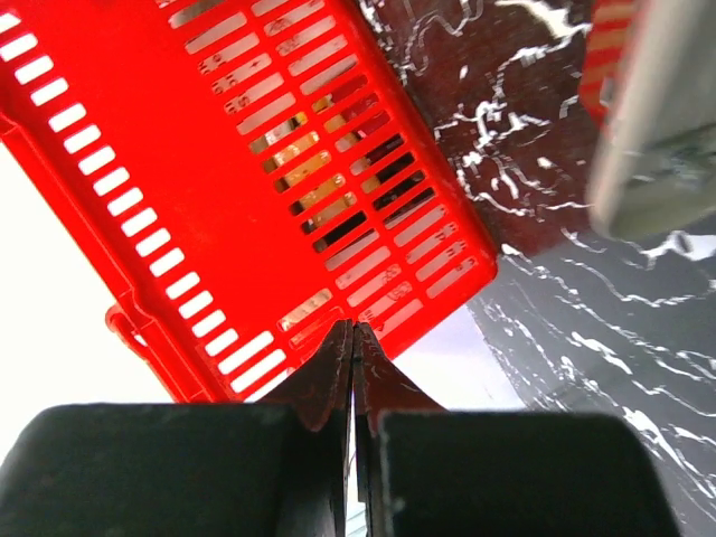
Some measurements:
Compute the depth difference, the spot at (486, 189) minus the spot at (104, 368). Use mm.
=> Approx. -334 millimeters
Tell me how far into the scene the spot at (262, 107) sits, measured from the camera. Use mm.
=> Approx. 287 millimeters
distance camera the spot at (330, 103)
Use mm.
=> Approx. 297 millimeters
